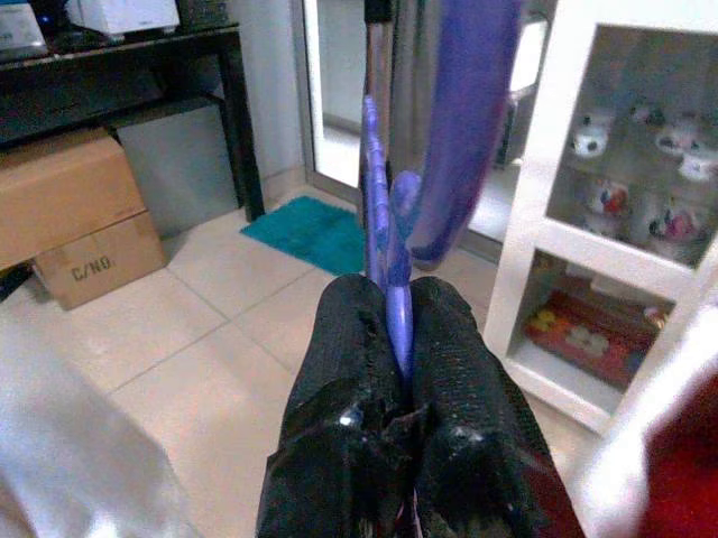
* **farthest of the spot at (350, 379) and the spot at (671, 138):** The spot at (671, 138)
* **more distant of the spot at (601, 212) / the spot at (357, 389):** The spot at (601, 212)
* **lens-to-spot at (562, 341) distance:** 102.5 centimeters
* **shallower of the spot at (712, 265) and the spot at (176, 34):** The spot at (712, 265)
